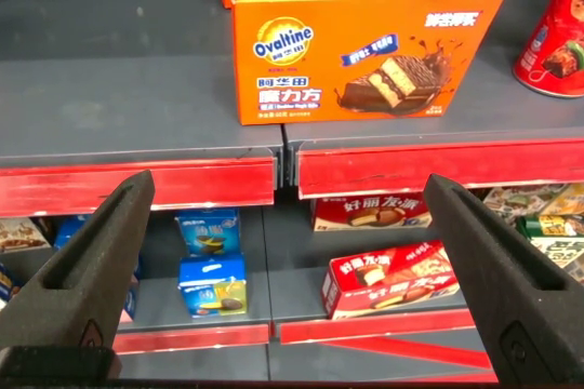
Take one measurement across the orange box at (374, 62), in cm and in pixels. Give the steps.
Real span ≈ 17.4 cm
Opposite edges: (236, 62), (469, 62)
Apparent span = 469 - 236 = 233 px
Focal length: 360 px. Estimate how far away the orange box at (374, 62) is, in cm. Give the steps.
Distance from the camera = focal length × real span / apparent span = 360 × 17.4 / 233 = 26.9 cm
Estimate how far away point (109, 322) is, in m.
0.089
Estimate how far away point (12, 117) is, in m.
0.300
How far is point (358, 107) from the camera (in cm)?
29.9
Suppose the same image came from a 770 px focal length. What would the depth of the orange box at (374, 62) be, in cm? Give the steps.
Distance from the camera = focal length × real span / apparent span = 770 × 17.4 / 233 = 57.5 cm
